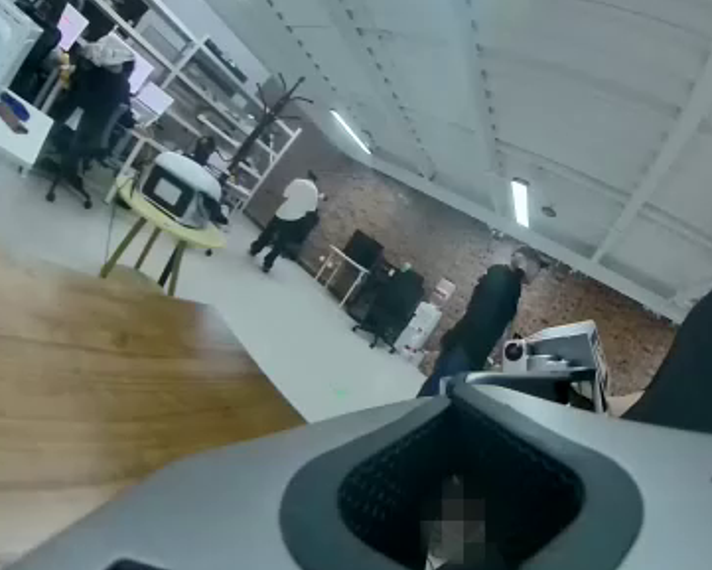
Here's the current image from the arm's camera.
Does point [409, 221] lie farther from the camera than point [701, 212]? Yes.
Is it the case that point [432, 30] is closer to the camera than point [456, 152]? Yes.
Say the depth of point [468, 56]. 1.82 metres.
